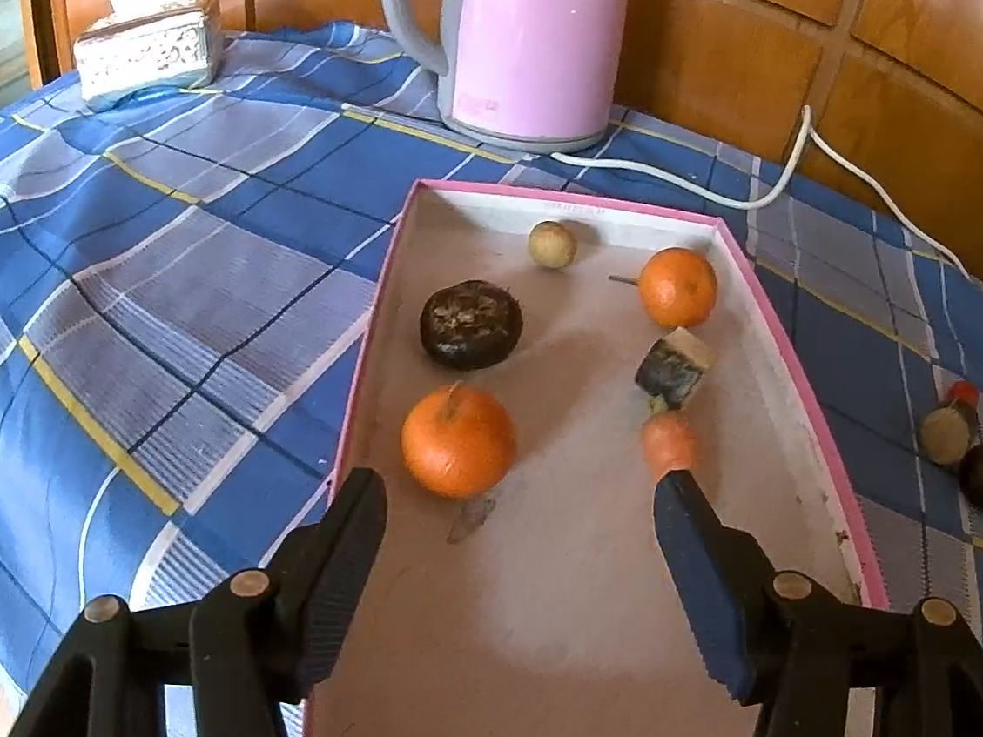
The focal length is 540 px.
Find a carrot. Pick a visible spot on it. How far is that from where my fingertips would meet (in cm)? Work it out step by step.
Where the fingertips would meet: at (516, 474), depth ≈ 13.1 cm
Carrot: at (669, 439), depth ≈ 19.9 cm
Forward = object depth - fingertip depth = 19.9 - 13.1 = 6.8 cm
Right of the fingertips ≈ 5.9 cm
Down from the fingertips ≈ 0.6 cm
Distance = √(forward² + right² + down²) = √(6.8² + 5.9² + 0.6²) = 9.0 cm
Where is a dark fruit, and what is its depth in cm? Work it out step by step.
Location: (471, 320)
Edges: (420, 334), (522, 317)
Size in pixels = √((522 - 420)² + (334 - 317)²) = 103 px
Actual size ≈ 4.4 cm
Depth = focal length × actual size / size in pixels = 540 × 4.4 / 103 = 23.1 cm
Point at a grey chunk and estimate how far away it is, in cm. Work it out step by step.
Location: (674, 373)
Edges: (649, 349), (699, 385)
Size in pixels = √((699 - 649)² + (385 - 349)²) = 62 px
Actual size ≈ 2.6 cm
Depth = focal length × actual size / size in pixels = 540 × 2.6 / 62 = 22.6 cm
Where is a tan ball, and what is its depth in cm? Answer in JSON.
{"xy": [550, 245], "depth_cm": 28.1}
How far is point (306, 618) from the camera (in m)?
0.067
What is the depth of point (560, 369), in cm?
24.1
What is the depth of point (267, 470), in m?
0.184
